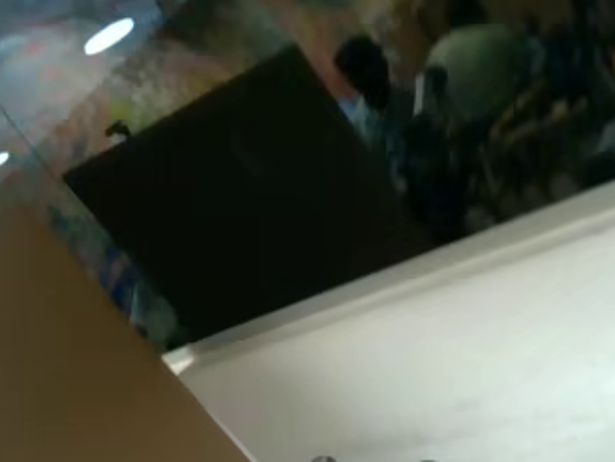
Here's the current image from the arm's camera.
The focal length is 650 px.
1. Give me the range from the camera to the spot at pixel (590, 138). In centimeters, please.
About 233.1 centimeters
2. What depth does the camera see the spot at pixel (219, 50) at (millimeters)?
About 3076 millimeters
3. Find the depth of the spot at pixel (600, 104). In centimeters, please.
About 232.0 centimeters
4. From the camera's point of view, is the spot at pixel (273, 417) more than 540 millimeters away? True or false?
True
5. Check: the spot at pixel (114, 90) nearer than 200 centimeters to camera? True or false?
False
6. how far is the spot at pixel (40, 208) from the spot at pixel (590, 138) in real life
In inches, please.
About 76.3 inches
